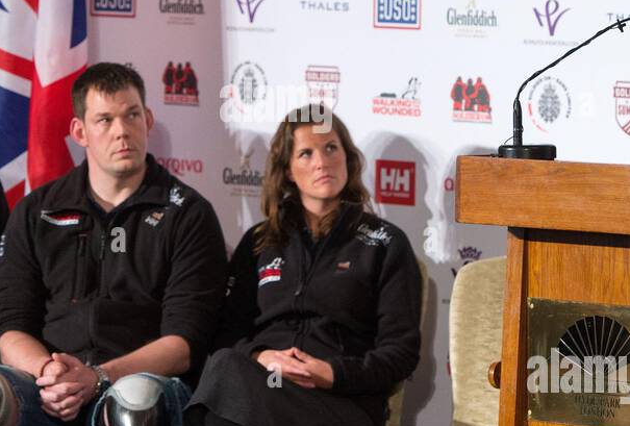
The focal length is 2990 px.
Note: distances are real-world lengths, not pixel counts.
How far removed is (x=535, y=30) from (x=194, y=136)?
1533 millimetres

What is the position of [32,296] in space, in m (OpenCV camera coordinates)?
(-0.83, 0.24, 8.79)

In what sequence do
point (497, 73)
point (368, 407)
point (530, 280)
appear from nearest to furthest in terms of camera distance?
point (530, 280)
point (368, 407)
point (497, 73)

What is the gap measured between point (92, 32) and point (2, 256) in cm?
216

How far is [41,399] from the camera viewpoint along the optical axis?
27.4ft

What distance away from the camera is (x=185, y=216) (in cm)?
886

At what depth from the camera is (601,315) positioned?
6.33 metres

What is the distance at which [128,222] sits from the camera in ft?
29.2

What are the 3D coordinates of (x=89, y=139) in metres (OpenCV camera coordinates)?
(-0.68, -0.22, 9.00)

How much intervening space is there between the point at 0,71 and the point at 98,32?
0.78 m

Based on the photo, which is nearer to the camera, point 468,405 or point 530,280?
point 530,280

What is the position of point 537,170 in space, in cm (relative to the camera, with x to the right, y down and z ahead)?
(48, -9, 642)

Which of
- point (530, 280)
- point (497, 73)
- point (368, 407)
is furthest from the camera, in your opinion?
point (497, 73)

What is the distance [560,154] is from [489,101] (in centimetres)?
30

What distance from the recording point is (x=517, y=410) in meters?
6.49

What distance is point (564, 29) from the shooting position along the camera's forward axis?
965 cm

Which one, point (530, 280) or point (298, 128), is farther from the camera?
point (298, 128)

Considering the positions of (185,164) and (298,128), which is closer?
(298,128)

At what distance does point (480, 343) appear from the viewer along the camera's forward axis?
855cm

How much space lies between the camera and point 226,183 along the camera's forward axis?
10.6m

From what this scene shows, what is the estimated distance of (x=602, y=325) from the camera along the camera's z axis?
6346 millimetres

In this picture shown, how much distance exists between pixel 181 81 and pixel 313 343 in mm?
2379

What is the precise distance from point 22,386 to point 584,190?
252 cm
